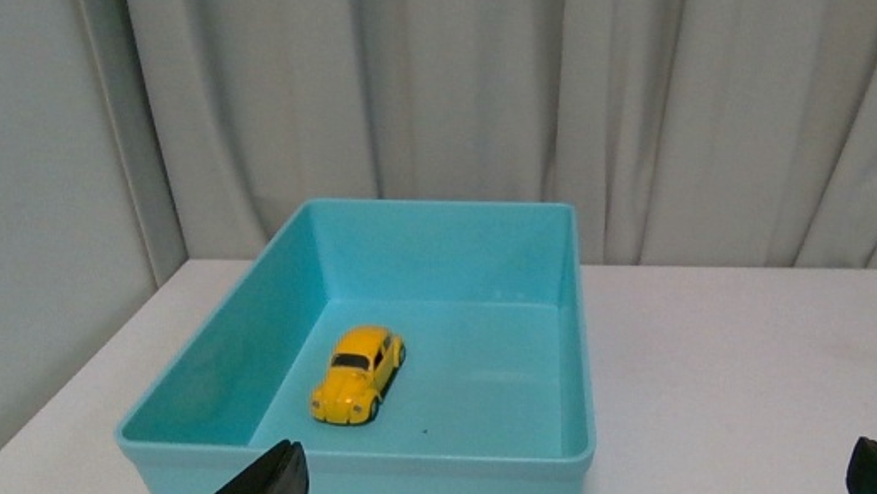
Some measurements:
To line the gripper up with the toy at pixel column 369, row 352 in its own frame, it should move 0.106 m to the left and 0.201 m down.
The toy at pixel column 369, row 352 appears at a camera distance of 0.481 m.
